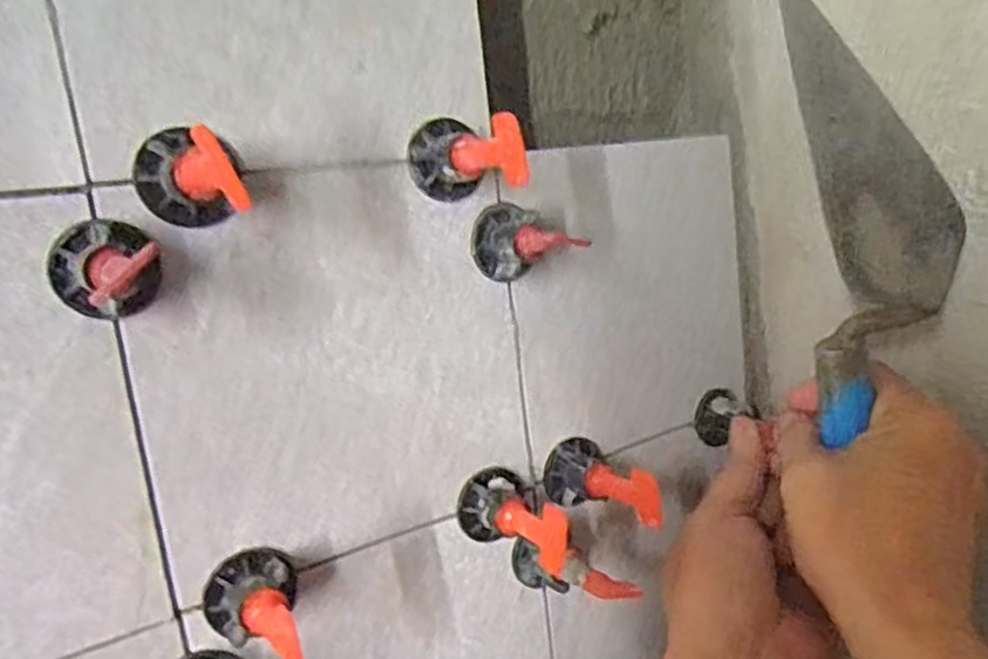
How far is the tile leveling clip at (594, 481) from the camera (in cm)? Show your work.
Endpoints: (543, 466), (661, 494)
Real span ≈ 5.4 cm
Apparent span = √((661 - 543)² + (494 - 466)²) = 121 px
Focal length ≈ 780 px
Distance from the camera = focal length · real span / apparent span = 780 · 5.4 / 121 = 34.8 cm
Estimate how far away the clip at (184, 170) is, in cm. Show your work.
Endpoints: (131, 176), (243, 176)
Real span ≈ 3.5 cm
Apparent span = 243 - 131 = 112 px
Distance from the camera = focal length · real span / apparent span = 780 · 3.5 / 112 = 24.4 cm
